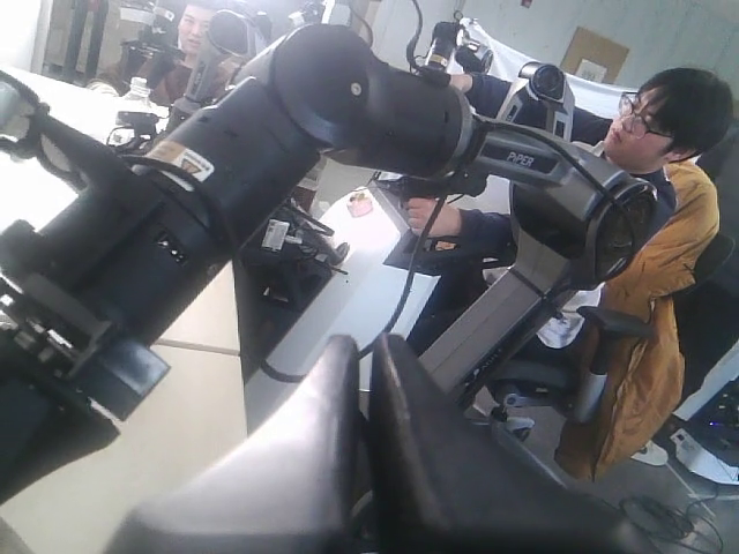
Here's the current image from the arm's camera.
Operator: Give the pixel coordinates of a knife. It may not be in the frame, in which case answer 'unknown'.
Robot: unknown
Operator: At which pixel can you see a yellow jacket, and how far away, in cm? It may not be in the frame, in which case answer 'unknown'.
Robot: (658,289), 138.7 cm
